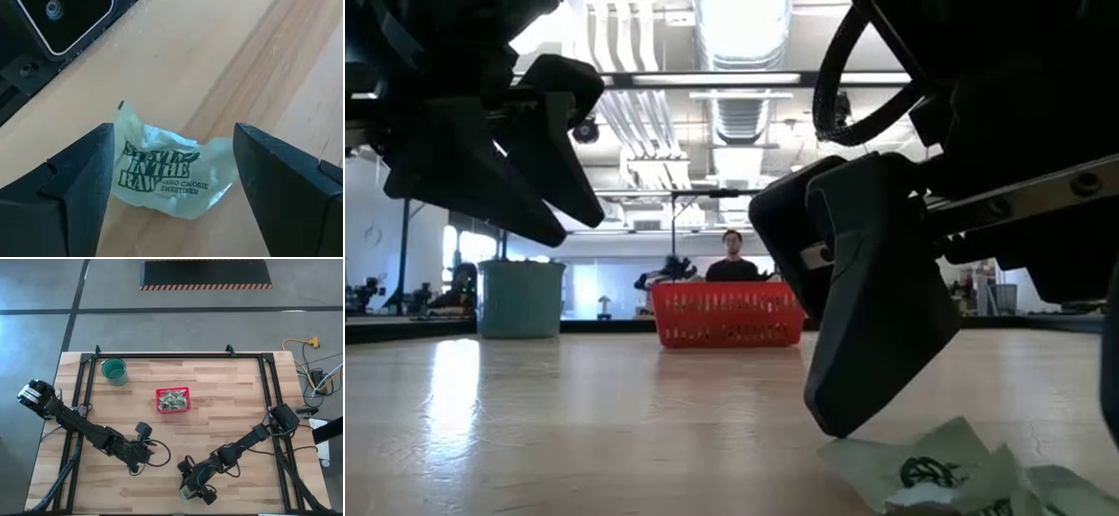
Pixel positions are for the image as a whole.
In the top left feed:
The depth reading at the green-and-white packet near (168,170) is 0.11m.
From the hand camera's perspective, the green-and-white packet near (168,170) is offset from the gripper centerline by 0.01m down.
